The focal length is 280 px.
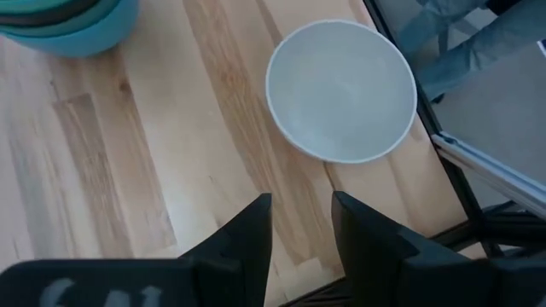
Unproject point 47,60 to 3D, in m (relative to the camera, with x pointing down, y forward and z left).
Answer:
(-0.109, 0.310, 0.260)

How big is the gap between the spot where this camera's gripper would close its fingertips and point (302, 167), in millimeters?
209

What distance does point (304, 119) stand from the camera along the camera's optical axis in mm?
329

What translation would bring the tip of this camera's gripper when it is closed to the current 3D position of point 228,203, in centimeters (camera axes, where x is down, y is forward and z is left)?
(3.2, 19.1, 6.2)

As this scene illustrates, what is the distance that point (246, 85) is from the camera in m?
0.331

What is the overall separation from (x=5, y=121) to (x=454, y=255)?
0.405 meters

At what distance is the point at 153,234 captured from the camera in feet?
0.935

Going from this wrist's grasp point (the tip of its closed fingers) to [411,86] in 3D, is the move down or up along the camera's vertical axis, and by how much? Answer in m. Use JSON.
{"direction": "up", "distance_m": 0.089}

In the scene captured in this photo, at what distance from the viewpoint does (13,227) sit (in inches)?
10.69

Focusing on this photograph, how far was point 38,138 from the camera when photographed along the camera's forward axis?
0.957 feet

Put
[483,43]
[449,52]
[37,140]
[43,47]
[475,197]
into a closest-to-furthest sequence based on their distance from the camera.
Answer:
[43,47]
[37,140]
[475,197]
[483,43]
[449,52]

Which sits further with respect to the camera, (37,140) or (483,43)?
(483,43)

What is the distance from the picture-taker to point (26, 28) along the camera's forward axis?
22.1 centimetres

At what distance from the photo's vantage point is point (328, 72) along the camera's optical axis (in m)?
0.334

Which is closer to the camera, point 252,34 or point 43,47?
point 43,47

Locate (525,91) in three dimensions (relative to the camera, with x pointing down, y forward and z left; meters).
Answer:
(-0.329, 1.390, -1.268)

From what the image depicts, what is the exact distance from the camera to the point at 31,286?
3.6cm

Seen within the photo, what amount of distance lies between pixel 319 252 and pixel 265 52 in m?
0.246

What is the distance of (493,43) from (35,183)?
3.816ft

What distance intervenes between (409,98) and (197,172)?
0.234 metres

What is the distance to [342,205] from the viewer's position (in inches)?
3.61

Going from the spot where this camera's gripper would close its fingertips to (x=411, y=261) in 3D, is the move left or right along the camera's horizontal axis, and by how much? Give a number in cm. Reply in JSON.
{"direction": "right", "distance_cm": 1.8}

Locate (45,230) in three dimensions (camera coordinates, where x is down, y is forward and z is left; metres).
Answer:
(0.075, 0.274, 0.231)

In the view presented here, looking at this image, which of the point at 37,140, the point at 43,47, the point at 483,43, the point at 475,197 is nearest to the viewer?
the point at 43,47

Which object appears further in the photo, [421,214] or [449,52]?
[449,52]

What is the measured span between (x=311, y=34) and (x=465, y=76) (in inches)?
39.16

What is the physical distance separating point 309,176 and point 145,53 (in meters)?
0.241
